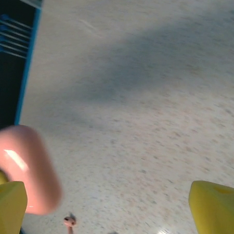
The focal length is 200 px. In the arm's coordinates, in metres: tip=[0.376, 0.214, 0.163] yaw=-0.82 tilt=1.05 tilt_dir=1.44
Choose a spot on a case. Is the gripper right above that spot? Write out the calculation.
Case: at (23, 168)
Going straight down, the gripper lands at: (227, 180)
Offset right in the image ≈ -0.048 m
Offset up in the image ≈ 0.010 m
Image right, in the arm's axes = (cos(yaw), sin(yaw)) = (cos(-0.82), sin(-0.82)) = (0.682, -0.731)
Image up, in the arm's axes = (-sin(yaw), cos(yaw)) = (0.731, 0.682)
Move = offset right × image right + offset up × image up = -0.048 × (0.682, -0.731) + 0.010 × (0.731, 0.682) = (-0.025, 0.042) m
New position = tip + move = (0.376, 0.214) + (-0.025, 0.042) = (0.351, 0.256) m
Length of the move = √((-0.025)² + 0.042²) = 0.049 m
Lined up (within 0.02 m)? 0.049 ≥ 0.02, so no
